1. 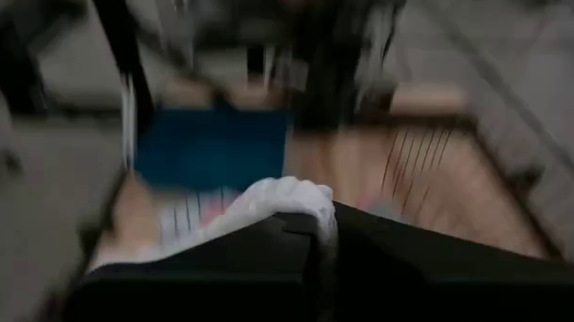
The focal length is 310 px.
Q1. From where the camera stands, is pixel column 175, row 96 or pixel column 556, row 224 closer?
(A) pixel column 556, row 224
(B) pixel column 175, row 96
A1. (A)

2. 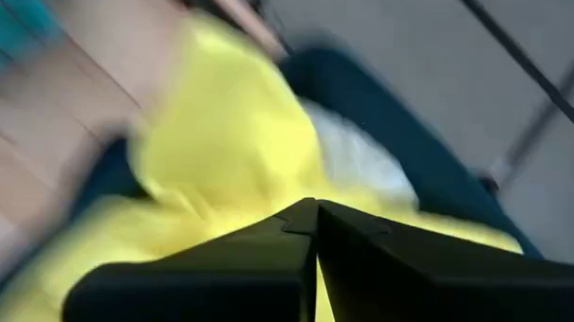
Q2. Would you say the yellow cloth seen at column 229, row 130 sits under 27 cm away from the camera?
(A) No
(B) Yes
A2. (B)

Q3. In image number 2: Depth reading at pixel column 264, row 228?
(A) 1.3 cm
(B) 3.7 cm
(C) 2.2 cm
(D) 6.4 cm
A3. (D)

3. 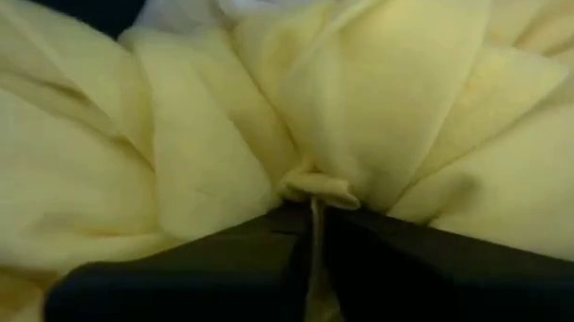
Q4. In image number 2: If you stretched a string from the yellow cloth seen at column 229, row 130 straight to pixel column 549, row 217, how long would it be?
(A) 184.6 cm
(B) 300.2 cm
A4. (A)

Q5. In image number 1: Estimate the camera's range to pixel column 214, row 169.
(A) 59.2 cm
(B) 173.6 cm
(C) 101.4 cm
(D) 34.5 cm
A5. (A)

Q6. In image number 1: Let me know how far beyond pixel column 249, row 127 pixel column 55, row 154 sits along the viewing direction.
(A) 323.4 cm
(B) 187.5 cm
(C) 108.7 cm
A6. (C)

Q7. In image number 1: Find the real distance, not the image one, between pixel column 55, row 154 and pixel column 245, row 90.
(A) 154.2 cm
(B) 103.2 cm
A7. (A)

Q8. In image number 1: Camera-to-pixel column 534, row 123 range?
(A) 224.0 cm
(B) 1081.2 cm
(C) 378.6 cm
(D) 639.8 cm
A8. (A)

